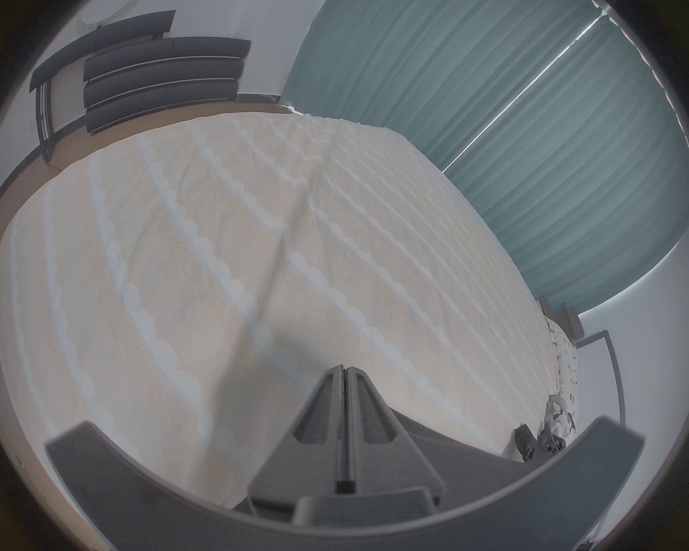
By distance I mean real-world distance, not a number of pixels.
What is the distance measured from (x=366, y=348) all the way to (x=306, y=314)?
0.226ft

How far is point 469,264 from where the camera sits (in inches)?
16.18

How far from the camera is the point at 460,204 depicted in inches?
27.08

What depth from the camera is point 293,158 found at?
10.82 inches

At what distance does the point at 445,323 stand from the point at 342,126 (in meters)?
0.593

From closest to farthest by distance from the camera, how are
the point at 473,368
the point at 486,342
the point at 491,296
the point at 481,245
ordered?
the point at 473,368, the point at 486,342, the point at 491,296, the point at 481,245

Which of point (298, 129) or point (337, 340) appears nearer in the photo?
point (337, 340)

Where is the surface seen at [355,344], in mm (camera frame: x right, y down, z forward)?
(12, 67, 175)

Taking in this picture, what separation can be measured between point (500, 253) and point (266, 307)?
3.287 ft

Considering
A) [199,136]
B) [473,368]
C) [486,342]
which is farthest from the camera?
[486,342]

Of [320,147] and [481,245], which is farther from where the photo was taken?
[481,245]

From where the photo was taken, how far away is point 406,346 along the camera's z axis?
0.668ft

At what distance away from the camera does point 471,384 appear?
22.9cm

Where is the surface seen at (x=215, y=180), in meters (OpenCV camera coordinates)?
(-0.157, -0.116, 0.186)

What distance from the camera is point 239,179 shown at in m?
0.204

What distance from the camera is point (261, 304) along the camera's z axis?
5.79 inches

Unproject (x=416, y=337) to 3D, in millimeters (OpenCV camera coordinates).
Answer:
(92, 78, 217)

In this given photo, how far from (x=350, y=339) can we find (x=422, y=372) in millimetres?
105

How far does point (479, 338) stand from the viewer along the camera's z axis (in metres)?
0.293

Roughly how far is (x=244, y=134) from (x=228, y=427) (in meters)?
0.388

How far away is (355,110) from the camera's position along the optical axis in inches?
46.66

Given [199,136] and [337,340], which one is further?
[199,136]

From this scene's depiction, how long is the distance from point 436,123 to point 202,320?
1530 millimetres
